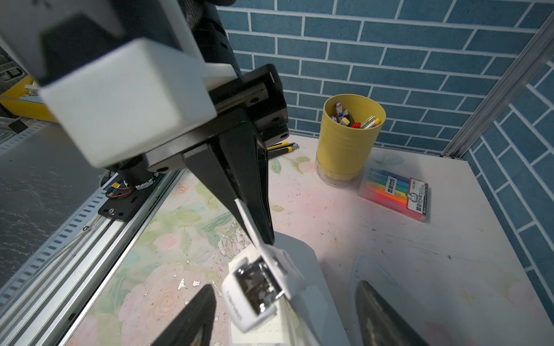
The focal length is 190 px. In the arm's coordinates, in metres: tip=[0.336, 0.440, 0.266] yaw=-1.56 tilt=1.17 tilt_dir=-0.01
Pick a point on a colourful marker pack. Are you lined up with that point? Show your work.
Colourful marker pack: pixel (399, 192)
Spot straight below the gripper: (271, 335)
Gap right in the image ≈ 0.285 m
Gap up in the image ≈ 0.251 m
Image right, in the arm's axes = (cos(yaw), sin(yaw)) = (cos(-1.56), sin(-1.56)) = (0.011, -1.000)
Image up, in the arm's axes = (-sin(yaw), cos(yaw)) = (1.000, 0.011)
Move = gap right × image right + gap up × image up = 0.285 × (0.011, -1.000) + 0.251 × (1.000, 0.011) = (0.254, -0.282) m
Target = tip + move = (0.336, 0.440) + (0.254, -0.282) = (0.590, 0.158) m
Length of the move = √(0.254² + (-0.282)²) = 0.380 m
Lined up (within 0.02 m)? 0.380 ≥ 0.02, so no
